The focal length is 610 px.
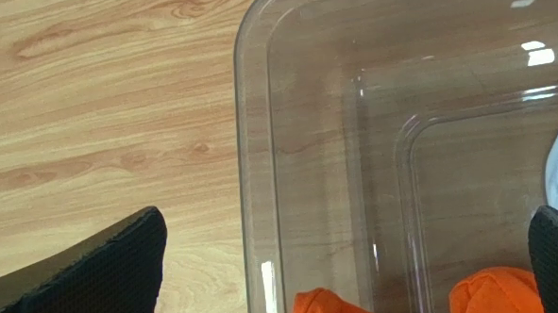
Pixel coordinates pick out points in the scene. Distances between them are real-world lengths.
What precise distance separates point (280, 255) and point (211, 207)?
12.0 centimetres

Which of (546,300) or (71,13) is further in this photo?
(71,13)

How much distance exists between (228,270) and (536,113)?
0.205m

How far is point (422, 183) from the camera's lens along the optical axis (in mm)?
344

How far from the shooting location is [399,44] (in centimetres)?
35.0

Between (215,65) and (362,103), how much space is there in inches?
4.06

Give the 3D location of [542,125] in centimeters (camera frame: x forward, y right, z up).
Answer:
(32.6, 14.8, 1.7)

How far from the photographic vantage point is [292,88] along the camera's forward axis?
1.078 ft

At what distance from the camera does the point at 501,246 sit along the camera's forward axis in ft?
1.062

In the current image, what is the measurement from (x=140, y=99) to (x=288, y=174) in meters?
0.157

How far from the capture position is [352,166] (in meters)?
0.363

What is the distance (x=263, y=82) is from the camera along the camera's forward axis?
29.7 centimetres

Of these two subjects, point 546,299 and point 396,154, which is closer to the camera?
point 546,299

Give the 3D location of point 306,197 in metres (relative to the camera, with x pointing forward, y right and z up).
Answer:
(0.370, 0.018, -0.025)

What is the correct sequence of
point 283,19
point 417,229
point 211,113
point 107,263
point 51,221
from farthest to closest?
point 51,221 → point 211,113 → point 417,229 → point 283,19 → point 107,263

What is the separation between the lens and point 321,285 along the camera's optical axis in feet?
1.179

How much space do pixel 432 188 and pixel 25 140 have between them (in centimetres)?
28.6

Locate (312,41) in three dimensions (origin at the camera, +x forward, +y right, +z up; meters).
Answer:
(0.325, 0.019, 0.062)

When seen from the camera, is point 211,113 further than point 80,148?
No

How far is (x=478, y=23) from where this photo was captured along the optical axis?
327mm

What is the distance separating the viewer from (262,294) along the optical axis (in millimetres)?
279

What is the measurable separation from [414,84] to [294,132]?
7.8cm

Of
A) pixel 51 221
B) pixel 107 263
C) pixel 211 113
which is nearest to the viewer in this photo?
pixel 107 263
